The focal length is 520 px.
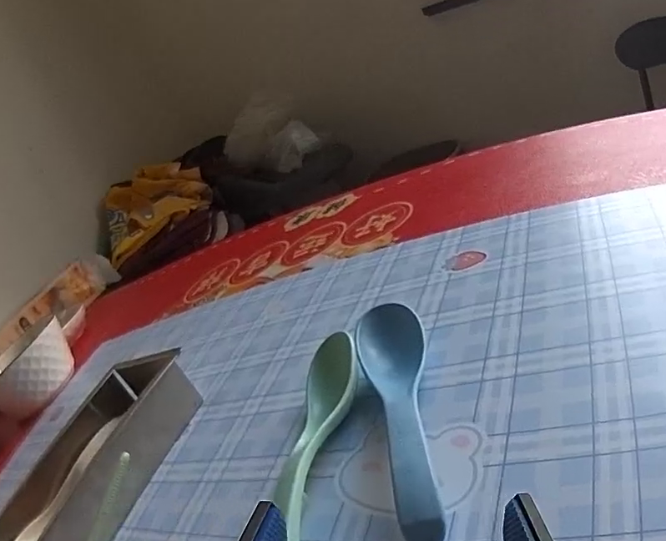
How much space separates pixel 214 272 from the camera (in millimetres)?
616

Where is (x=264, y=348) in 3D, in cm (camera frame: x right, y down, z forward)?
(-4.9, 5.4, 35.9)

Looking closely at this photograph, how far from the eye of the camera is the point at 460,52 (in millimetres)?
1127

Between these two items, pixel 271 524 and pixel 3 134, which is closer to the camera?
pixel 271 524

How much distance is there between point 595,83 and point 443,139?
1.308 ft

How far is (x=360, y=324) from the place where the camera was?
0.887 ft

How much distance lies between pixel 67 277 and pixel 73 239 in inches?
8.91

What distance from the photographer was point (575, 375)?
0.639 ft

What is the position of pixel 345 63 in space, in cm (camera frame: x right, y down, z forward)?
(1.8, -52.6, 123.4)

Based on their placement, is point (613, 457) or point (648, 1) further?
point (648, 1)

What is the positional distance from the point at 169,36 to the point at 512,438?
4.867 feet

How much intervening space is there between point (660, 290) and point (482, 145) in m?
1.07

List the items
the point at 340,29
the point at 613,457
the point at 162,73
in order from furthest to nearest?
the point at 162,73
the point at 340,29
the point at 613,457

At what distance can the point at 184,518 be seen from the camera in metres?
0.23

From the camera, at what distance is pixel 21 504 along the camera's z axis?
0.28m

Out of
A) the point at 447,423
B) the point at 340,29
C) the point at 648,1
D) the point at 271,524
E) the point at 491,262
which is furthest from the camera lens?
the point at 340,29

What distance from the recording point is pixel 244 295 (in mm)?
478

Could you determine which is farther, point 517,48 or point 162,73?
point 162,73

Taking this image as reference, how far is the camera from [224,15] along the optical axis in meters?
1.26

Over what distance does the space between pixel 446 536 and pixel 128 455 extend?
0.658ft

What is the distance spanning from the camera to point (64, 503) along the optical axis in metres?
0.23

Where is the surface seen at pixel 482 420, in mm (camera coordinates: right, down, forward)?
(61, 60, 199)

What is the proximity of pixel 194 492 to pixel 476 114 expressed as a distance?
44.81 inches
